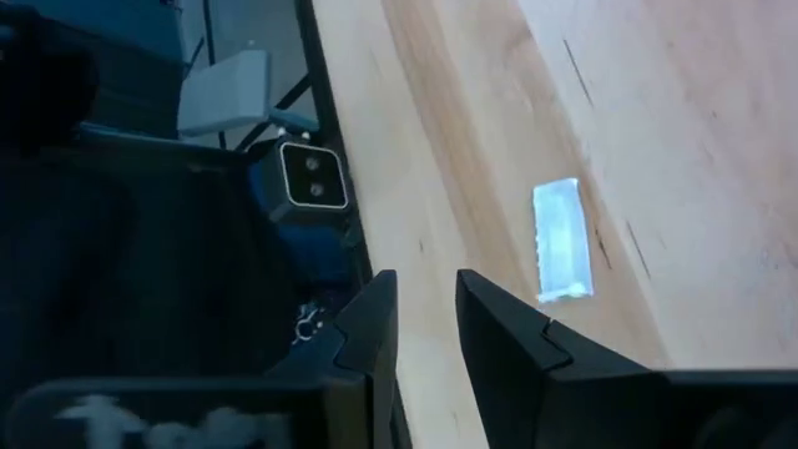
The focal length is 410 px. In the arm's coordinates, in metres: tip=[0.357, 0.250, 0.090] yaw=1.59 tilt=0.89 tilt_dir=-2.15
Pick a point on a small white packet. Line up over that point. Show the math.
Small white packet: at (561, 237)
Going straight down, the gripper lands at: (578, 281)
Gap right in the picture ~ -0.007 m
Gap up in the picture ~ 0.019 m
Picture right, in the arm's axes = (cos(yaw), sin(yaw)) = (cos(1.59), sin(1.59)) = (-0.019, 1.000)
Picture up, in the arm's axes = (-sin(yaw), cos(yaw)) = (-1.000, -0.019)
Move = gap right * picture right + gap up * picture up = -0.007 * (-0.019, 1.000) + 0.019 * (-1.000, -0.019) = (-0.019, -0.007) m
Goal = tip + move = (0.357, 0.250) + (-0.019, -0.007) = (0.338, 0.243) m
Length of the move = sqrt((-0.019)**2 + (-0.007)**2) = 0.02025 m
Lined up to begin with (within 0.02 m)? 0.02025 >= 0.02, so no
